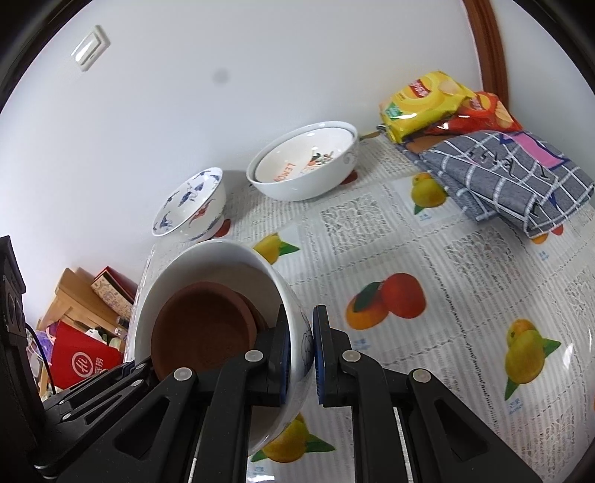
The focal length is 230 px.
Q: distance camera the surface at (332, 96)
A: about 14.6 in
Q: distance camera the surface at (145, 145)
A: about 14.6 in
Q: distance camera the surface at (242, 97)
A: about 13.8 in
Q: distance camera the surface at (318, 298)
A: about 9.8 in
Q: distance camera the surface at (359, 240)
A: about 10.8 in
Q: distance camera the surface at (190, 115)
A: about 13.9 in
